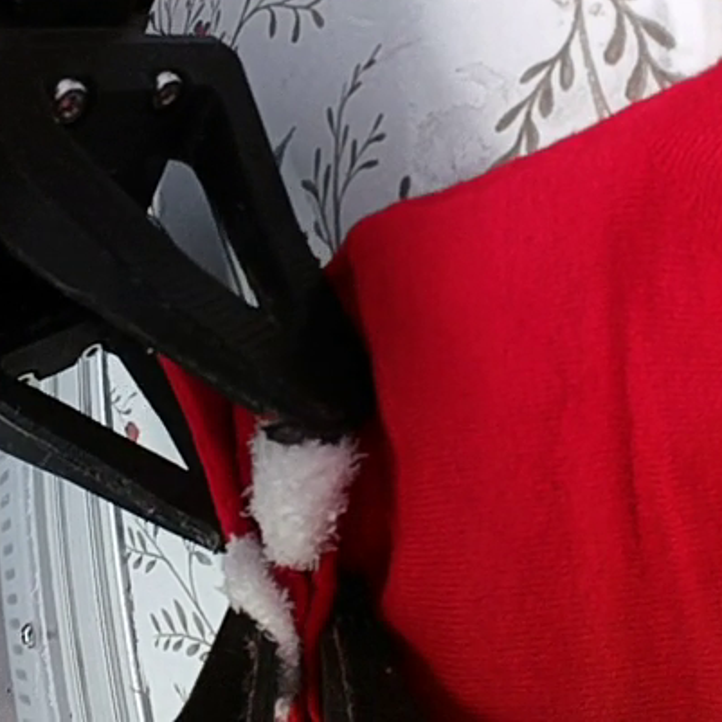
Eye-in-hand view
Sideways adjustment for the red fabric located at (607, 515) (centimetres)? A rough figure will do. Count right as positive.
4
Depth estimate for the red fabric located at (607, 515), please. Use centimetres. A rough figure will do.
6
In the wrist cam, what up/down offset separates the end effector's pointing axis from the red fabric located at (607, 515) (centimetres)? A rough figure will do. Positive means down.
-4
